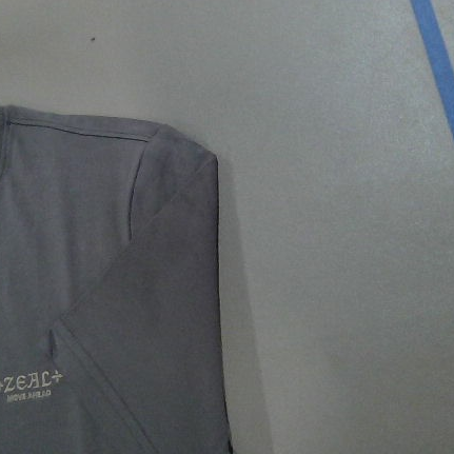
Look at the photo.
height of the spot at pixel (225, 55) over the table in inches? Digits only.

0.0

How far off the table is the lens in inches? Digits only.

10.9

